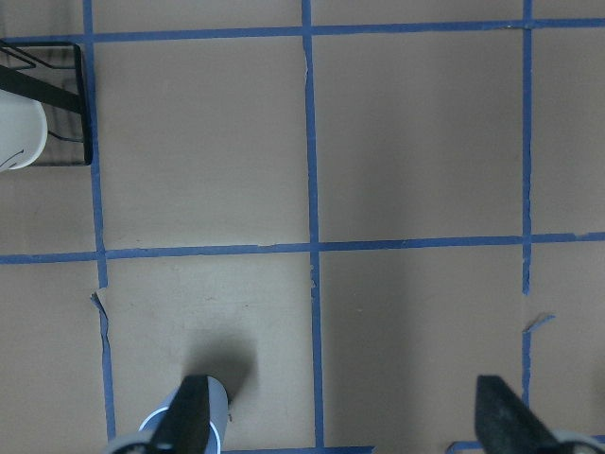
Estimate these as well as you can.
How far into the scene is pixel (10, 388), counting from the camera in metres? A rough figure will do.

I'd say 0.51 m.

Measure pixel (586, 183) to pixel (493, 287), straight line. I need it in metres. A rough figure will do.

Around 0.16 m.

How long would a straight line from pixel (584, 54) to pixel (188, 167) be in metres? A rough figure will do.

Just about 0.46 m.

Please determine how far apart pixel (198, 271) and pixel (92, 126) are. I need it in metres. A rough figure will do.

I'd say 0.20 m.

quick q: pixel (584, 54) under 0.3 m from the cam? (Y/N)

N

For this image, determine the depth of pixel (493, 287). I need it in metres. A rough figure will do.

About 0.50 m.

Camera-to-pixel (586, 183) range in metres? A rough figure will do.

That's 0.49 m.

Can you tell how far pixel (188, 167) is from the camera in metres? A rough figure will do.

Roughly 0.49 m from the viewpoint.

